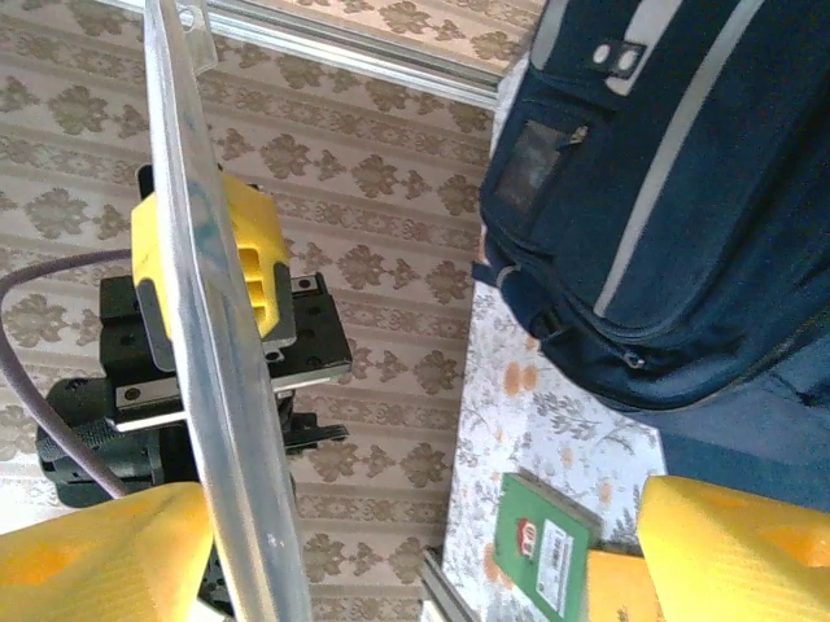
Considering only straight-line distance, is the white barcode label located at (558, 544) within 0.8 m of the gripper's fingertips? yes
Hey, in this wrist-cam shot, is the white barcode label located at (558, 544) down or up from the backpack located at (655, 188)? down
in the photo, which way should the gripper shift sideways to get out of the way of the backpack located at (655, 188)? left
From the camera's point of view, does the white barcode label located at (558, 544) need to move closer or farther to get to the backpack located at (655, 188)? closer
